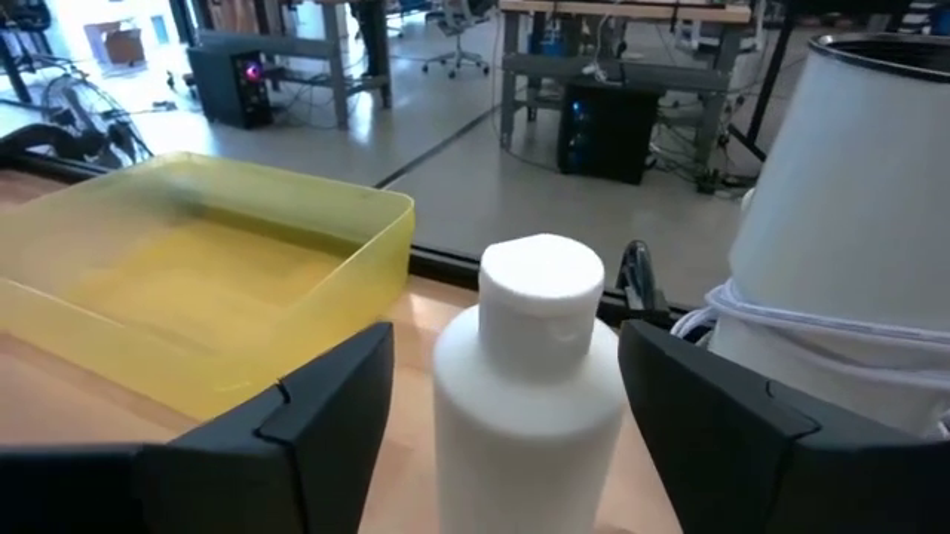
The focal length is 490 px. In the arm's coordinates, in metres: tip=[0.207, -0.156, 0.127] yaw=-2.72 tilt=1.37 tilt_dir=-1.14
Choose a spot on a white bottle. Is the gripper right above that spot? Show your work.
White bottle: pixel (538, 371)
Going straight down, the gripper lands at: (518, 345)
Offset right in the image ≈ 0.003 m
Offset up in the image ≈ -0.007 m
Image right, in the arm's axes = (cos(yaw), sin(yaw)) = (cos(-2.72), sin(-2.72)) = (-0.912, -0.409)
Image up, in the arm's axes = (-sin(yaw), cos(yaw)) = (0.409, -0.912)
Move = offset right · image right + offset up · image up = 0.003 · (-0.912, -0.409) + (-0.007) · (0.409, -0.912) = (-0.006, 0.005) m
Target = tip + move = (0.207, -0.156) + (-0.006, 0.005) = (0.201, -0.151) m
Distance to move = √((-0.006)² + 0.005²) = 0.008 m
Lined up (within 0.02 m)? 0.008 < 0.02, so yes
